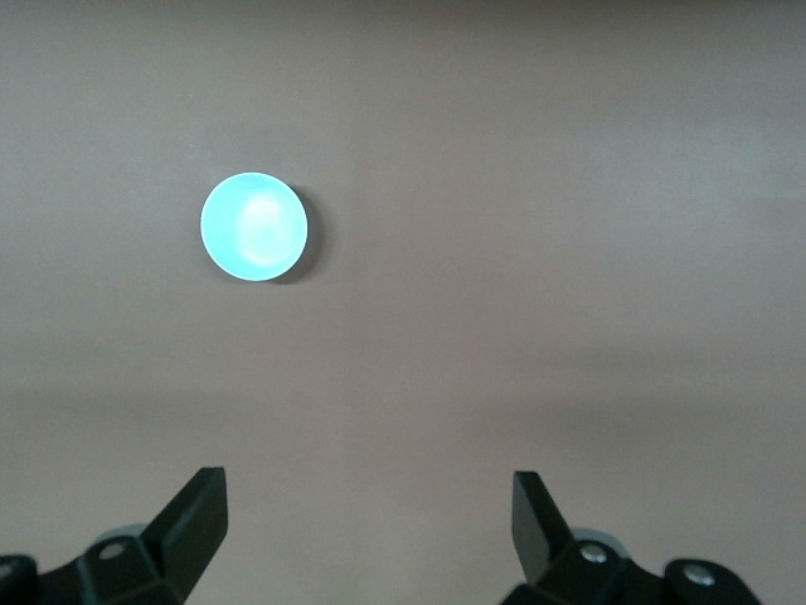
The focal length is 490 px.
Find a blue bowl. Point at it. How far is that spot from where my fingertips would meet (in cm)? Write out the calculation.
Where the fingertips would meet: at (374, 482), depth ≈ 16.4 cm
Blue bowl: at (253, 227), depth ≈ 58.0 cm
Ahead = object depth − fingertip depth = 58.0 − 16.4 = 41.6 cm
Right of the fingertips ≈ -17.1 cm
Down from the fingertips ≈ -15.1 cm
Straight-line distance = √(ahead² + right² + down²) = √(41.6² + (-17.1)² + (-15.1)²) = 47.4 cm
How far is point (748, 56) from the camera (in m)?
0.555
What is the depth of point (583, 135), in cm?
56.8
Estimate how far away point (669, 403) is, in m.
0.606
